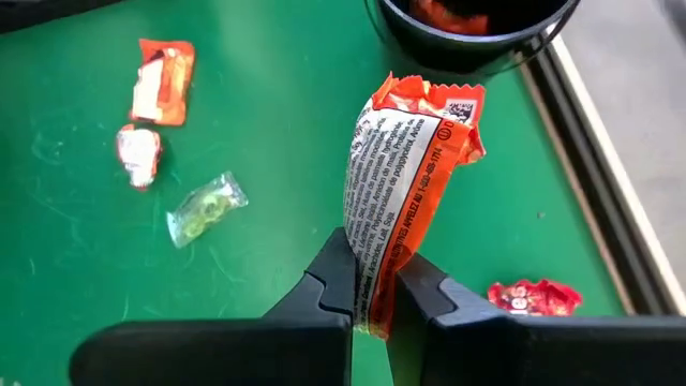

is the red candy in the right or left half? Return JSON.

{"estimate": "right"}

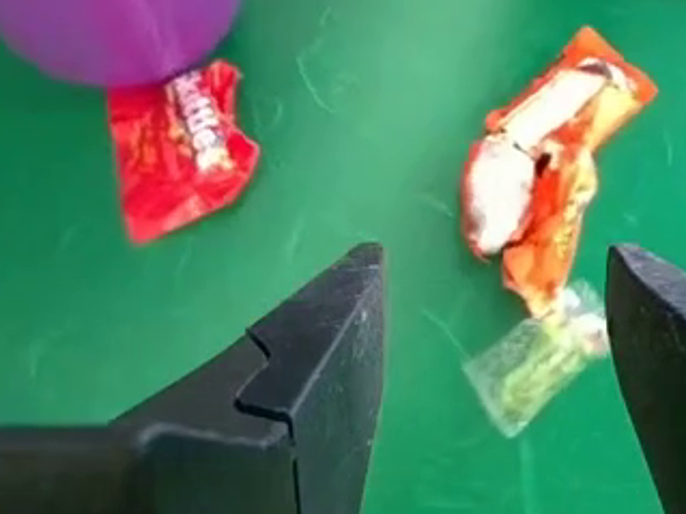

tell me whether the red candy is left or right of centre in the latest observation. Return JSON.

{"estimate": "left"}

